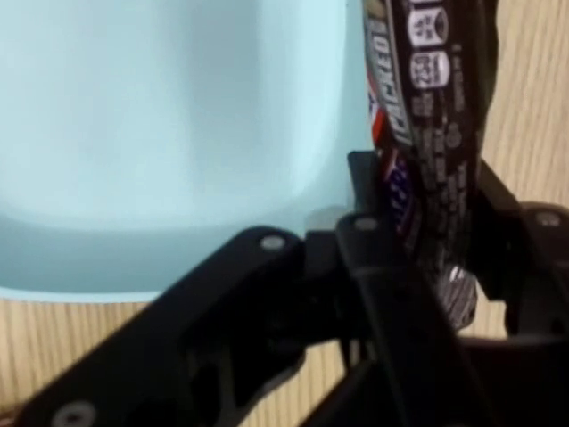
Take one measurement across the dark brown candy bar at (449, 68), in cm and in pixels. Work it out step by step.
Physical size ≈ 2.6 cm
Edges: (368, 65), (496, 70)
Apparent size = √((496 - 368)² + (70 - 65)²) = 128 px
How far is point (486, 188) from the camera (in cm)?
14.4
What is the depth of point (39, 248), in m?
0.241
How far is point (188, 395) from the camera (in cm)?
8.5
